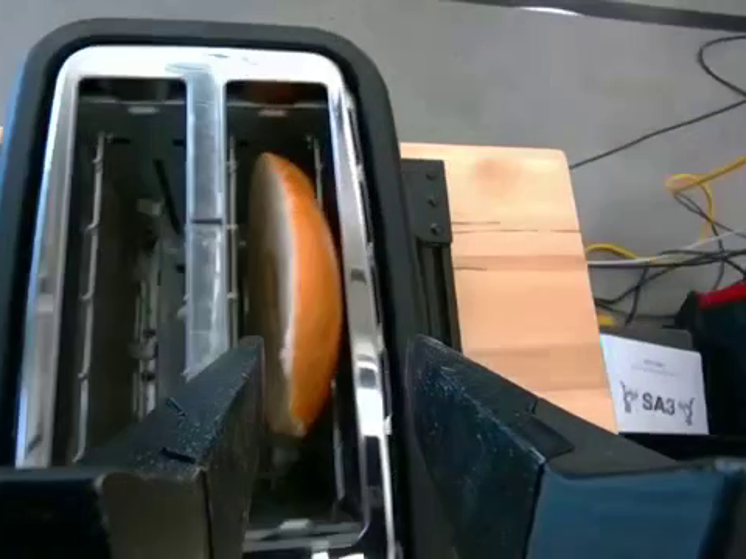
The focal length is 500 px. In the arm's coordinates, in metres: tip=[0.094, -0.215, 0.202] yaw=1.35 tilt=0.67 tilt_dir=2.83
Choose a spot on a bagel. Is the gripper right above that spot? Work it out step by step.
Bagel: at (300, 311)
Spot straight below the gripper: (326, 385)
Gap right in the image ≈ -0.009 m
Gap up in the image ≈ 0.023 m
Image right, in the arm's axes = (cos(yaw), sin(yaw)) = (cos(1.35), sin(1.35)) = (0.219, 0.976)
Image up, in the arm's axes = (-sin(yaw), cos(yaw)) = (-0.976, 0.219)
Move = gap right × image right + gap up × image up = -0.009 × (0.219, 0.976) + 0.023 × (-0.976, 0.219) = (-0.024, -0.004) m
Target = tip + move = (0.094, -0.215) + (-0.024, -0.004) = (0.070, -0.219) m
Length of the move = √((-0.024)² + (-0.004)²) = 0.024 m
Lined up (within 0.02 m)? 0.024 ≥ 0.02, so no
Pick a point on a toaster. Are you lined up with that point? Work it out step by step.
Toaster: at (193, 233)
Spot straight below the gripper: (326, 385)
Gap right in the image ≈ -0.045 m
Gap up in the image ≈ 0.050 m
Image right, in the arm's axes = (cos(yaw), sin(yaw)) = (cos(1.35), sin(1.35)) = (0.219, 0.976)
Image up, in the arm's axes = (-sin(yaw), cos(yaw)) = (-0.976, 0.219)
Move = gap right × image right + gap up × image up = -0.045 × (0.219, 0.976) + 0.050 × (-0.976, 0.219) = (-0.059, -0.033) m
Target = tip + move = (0.094, -0.215) + (-0.059, -0.033) = (0.035, -0.248) m
Length of the move = √((-0.059)² + (-0.033)²) = 0.068 m
Lined up (within 0.02 m)? 0.068 ≥ 0.02, so no
